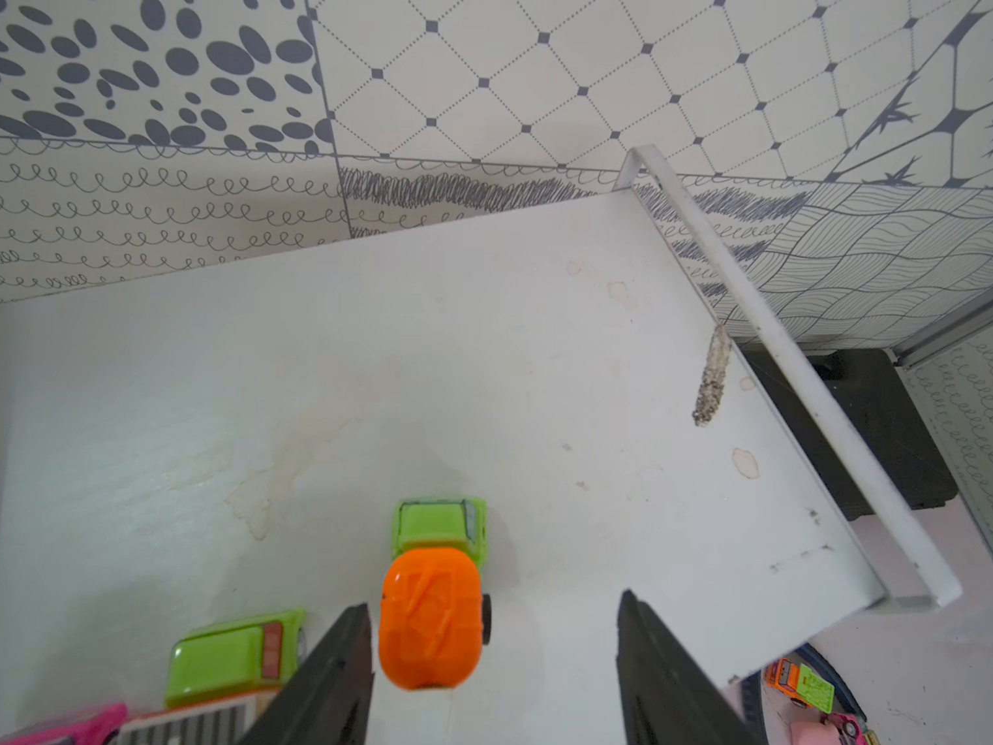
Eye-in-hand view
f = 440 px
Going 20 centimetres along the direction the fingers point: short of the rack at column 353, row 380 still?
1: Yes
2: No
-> 2
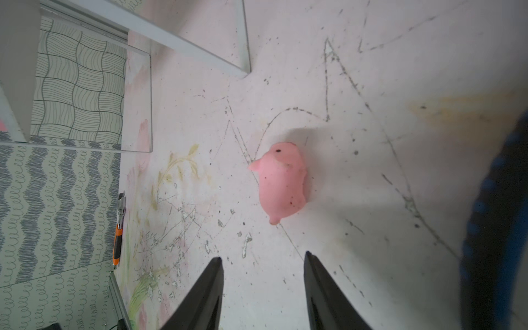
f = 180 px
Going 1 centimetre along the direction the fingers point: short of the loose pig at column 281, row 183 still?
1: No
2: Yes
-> 2
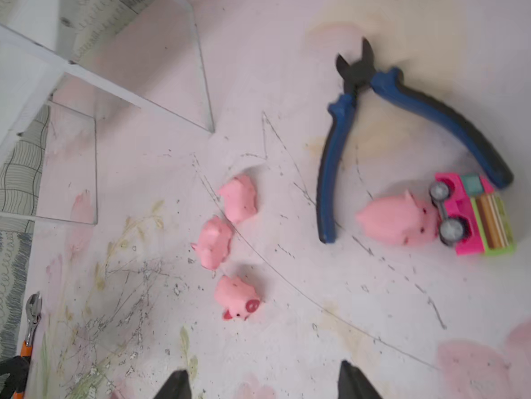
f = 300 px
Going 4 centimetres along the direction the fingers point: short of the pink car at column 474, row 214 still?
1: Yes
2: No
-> 1
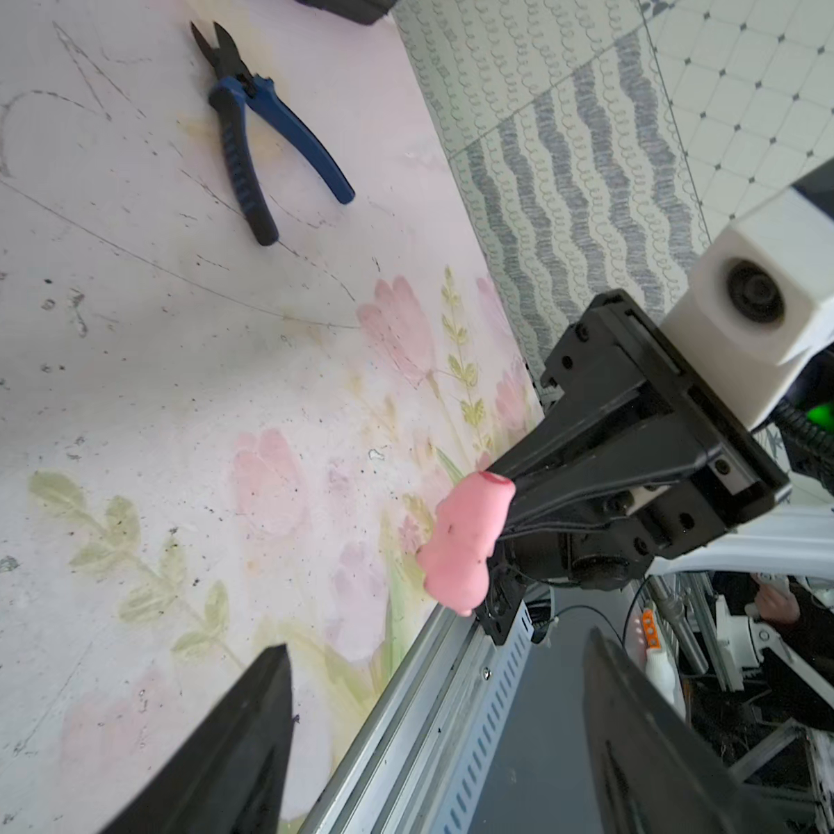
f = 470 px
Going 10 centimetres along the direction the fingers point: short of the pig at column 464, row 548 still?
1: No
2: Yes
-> 1
